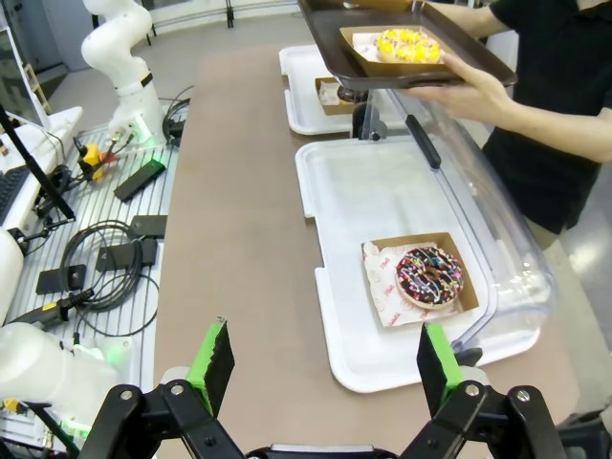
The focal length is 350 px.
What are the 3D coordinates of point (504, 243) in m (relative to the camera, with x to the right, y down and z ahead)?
(0.199, 0.006, 0.312)

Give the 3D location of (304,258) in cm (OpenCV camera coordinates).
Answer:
(-0.3, 3.2, 52.3)

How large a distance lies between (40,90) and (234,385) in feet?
11.390

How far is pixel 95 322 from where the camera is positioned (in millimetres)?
616

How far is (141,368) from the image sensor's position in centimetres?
56.5

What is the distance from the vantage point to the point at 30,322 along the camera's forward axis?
570mm

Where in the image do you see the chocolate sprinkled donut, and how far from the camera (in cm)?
(429,273), 44.7 cm

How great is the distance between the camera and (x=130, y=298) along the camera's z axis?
0.653 metres

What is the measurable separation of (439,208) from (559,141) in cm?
24.0

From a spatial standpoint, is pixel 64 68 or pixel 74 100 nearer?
pixel 74 100

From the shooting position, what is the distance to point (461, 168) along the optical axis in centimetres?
35.6

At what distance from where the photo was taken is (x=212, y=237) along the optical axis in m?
0.555

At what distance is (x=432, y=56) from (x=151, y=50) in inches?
149.79

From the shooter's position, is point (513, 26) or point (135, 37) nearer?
point (513, 26)

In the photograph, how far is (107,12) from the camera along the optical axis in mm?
626

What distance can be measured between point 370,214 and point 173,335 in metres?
0.357

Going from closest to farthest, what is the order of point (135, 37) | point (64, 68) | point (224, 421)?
point (224, 421)
point (135, 37)
point (64, 68)

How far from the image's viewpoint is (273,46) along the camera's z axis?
101.2 centimetres
